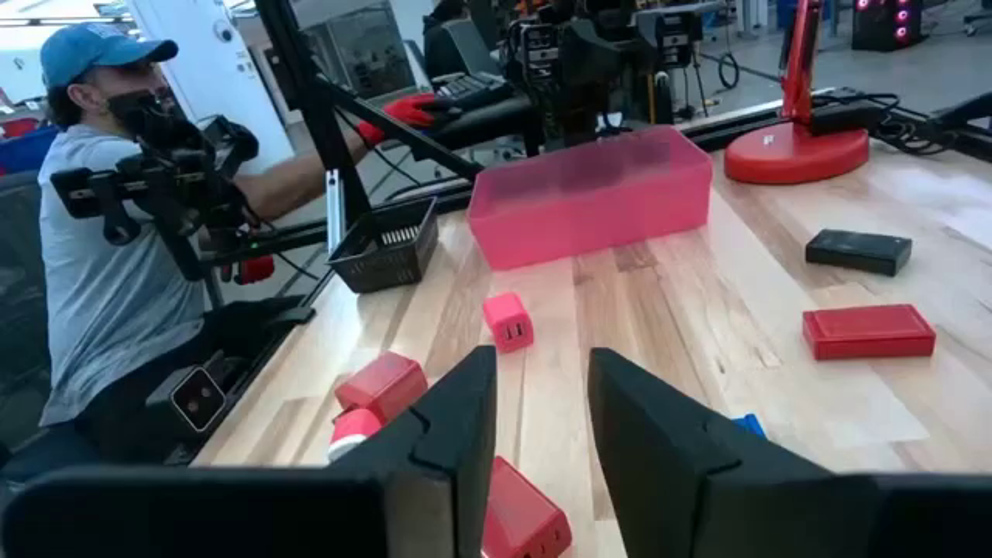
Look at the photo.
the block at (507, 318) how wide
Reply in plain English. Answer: The real width of the block at (507, 318) is roughly 3.3cm.
